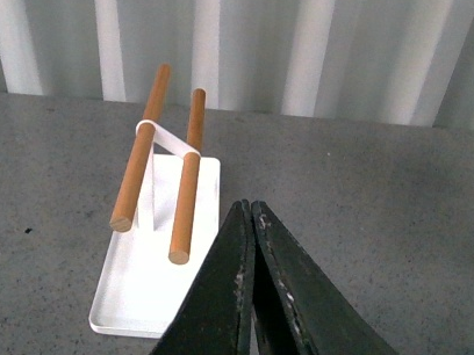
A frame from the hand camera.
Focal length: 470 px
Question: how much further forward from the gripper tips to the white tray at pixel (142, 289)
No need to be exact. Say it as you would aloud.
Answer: Twenty-one centimetres

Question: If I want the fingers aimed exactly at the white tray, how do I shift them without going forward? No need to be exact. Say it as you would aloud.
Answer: Six centimetres to the left / twenty-seven centimetres down

